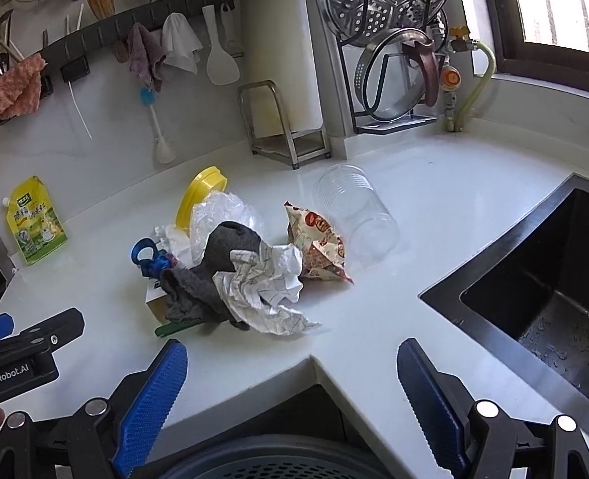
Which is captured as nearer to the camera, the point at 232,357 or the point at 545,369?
the point at 545,369

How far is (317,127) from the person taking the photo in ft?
1.512

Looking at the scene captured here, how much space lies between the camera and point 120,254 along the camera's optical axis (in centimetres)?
42.3

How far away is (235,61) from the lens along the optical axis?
0.587 m

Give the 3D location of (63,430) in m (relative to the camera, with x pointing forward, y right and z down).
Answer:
(0.057, -0.067, 0.053)

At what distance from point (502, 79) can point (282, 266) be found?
628mm

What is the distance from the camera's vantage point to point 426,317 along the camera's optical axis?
210mm

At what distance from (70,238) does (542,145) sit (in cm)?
102.5

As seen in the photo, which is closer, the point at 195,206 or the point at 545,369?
the point at 545,369

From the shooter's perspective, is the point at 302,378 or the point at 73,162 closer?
the point at 302,378

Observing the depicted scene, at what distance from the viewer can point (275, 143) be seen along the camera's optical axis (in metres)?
0.639

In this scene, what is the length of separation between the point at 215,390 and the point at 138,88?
63.9 centimetres

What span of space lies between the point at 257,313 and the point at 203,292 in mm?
58

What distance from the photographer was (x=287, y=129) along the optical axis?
1.693ft

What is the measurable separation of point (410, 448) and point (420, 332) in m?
0.087

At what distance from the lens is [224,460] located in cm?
20.6

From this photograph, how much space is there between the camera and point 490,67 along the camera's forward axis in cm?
44.8

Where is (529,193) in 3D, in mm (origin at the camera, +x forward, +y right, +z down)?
(333, 322, -72)

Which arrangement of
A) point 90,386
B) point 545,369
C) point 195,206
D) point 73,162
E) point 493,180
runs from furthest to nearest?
point 73,162, point 493,180, point 195,206, point 90,386, point 545,369

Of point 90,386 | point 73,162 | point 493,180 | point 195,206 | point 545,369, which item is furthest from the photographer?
point 73,162

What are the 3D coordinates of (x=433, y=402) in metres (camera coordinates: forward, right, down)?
(0.076, 0.042, 0.048)

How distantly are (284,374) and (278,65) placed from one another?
485 mm

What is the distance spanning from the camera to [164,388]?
9.0 centimetres
